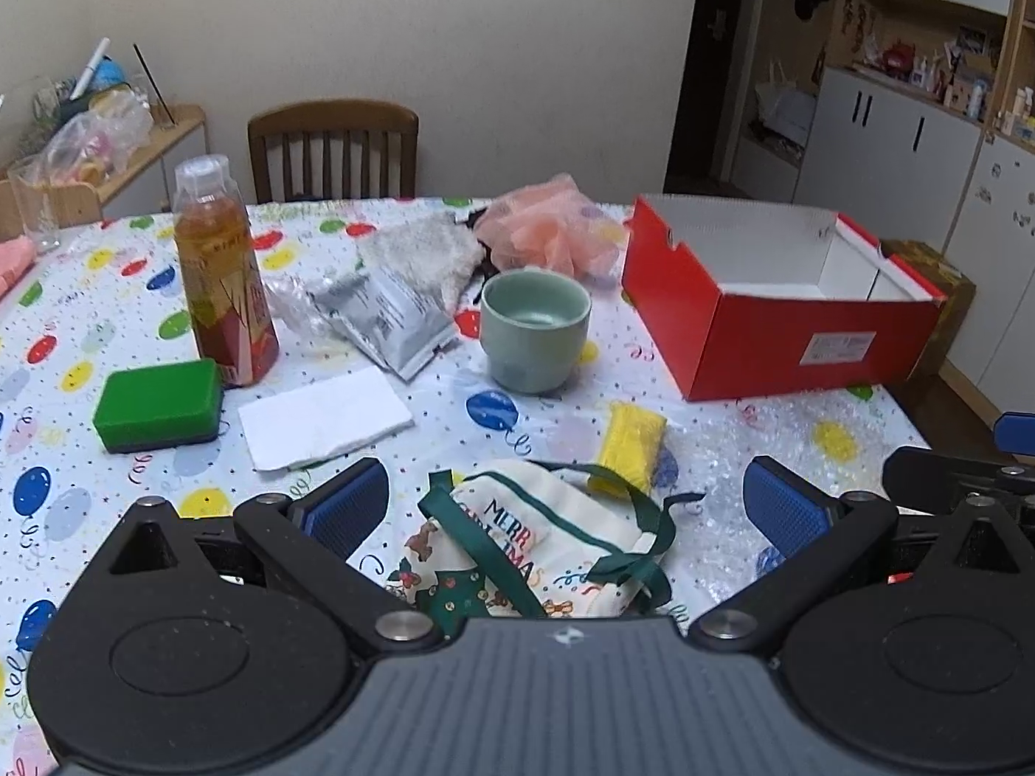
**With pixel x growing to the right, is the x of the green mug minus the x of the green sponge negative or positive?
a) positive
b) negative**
a

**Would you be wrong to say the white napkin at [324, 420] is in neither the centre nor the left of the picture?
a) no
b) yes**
b

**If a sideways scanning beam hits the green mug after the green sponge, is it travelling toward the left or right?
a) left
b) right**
b

